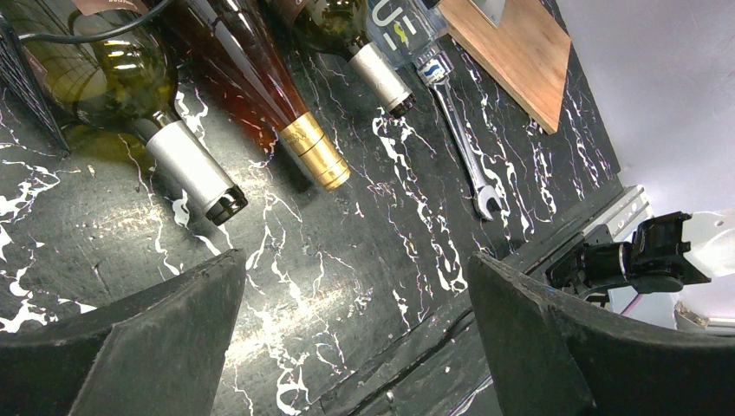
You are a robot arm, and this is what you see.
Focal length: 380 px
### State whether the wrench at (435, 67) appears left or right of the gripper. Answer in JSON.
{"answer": "right"}

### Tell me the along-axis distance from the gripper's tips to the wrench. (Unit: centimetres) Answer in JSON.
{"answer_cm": 27.3}

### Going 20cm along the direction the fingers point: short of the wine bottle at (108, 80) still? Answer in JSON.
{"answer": false}

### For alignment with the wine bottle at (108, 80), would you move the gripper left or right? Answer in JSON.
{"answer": "left"}

